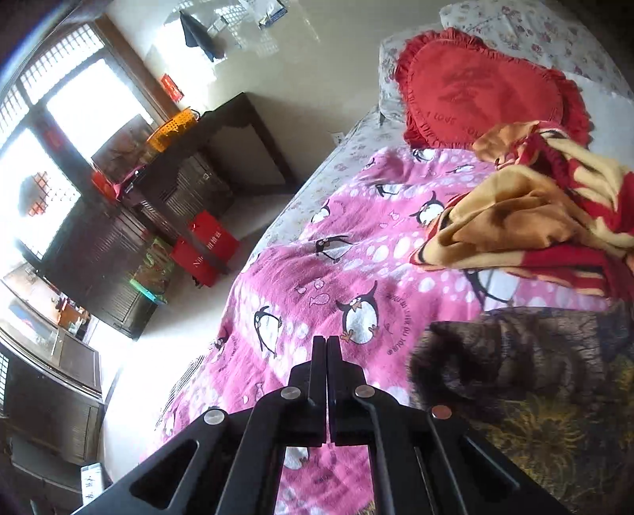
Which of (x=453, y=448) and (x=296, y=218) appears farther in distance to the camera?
(x=296, y=218)

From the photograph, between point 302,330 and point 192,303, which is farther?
point 192,303

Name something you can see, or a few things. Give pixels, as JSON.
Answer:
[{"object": "striped cloth", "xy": [535, 214]}]

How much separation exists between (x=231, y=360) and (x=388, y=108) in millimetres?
736

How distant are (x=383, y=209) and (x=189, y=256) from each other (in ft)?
4.014

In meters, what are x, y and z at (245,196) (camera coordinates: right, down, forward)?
(-0.627, -0.707, 1.931)

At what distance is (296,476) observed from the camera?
166 millimetres

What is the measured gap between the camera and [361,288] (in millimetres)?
225

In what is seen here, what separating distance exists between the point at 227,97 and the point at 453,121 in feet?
4.725

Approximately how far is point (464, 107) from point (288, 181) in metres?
1.404

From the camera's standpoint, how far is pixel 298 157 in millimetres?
1403

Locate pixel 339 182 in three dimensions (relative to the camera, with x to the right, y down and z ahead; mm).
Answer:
(42, -194, 460)

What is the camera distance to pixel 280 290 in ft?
0.854

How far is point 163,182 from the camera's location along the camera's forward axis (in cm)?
92.3

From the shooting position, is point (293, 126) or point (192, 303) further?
point (192, 303)

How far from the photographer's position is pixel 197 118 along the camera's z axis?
103.2cm

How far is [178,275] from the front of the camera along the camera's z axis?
66.06 inches

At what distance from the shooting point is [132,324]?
156.6 cm
